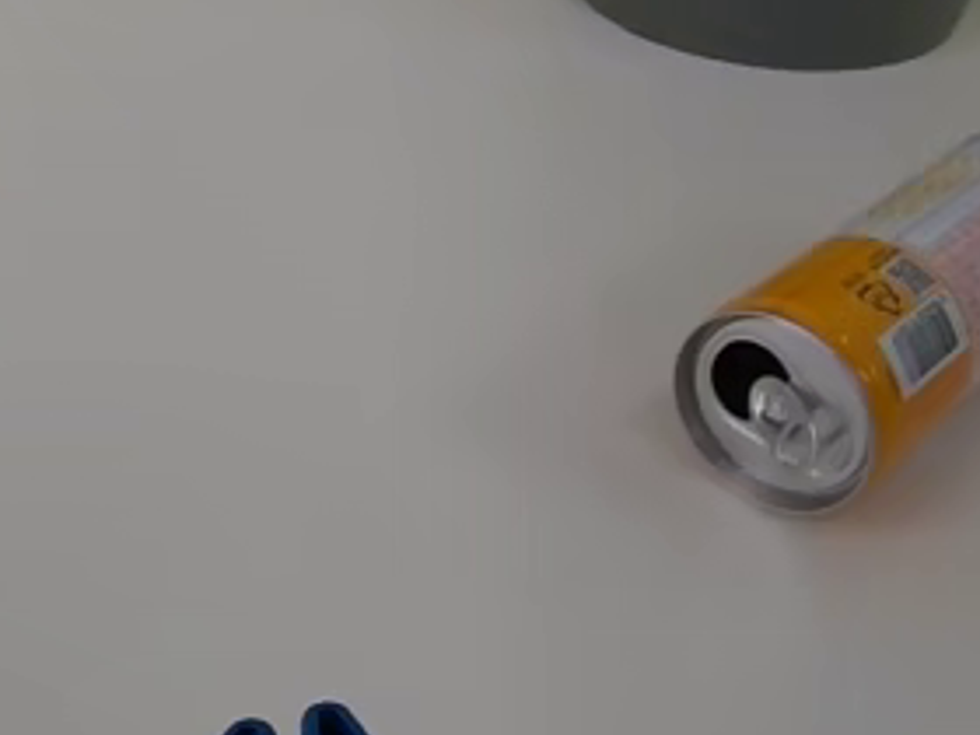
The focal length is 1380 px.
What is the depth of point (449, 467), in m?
0.338
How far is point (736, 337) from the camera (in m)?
0.318
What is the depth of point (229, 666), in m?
0.290
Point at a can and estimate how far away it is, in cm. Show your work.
Pixel: (817, 379)
Edges: (841, 235), (963, 398)
Size in pixels = √((963 - 841)² + (398 - 235)²) = 204 px
True size ≈ 4.7 cm
Depth = focal length · true size / size in pixels = 1380 · 4.7 / 204 = 31.8 cm
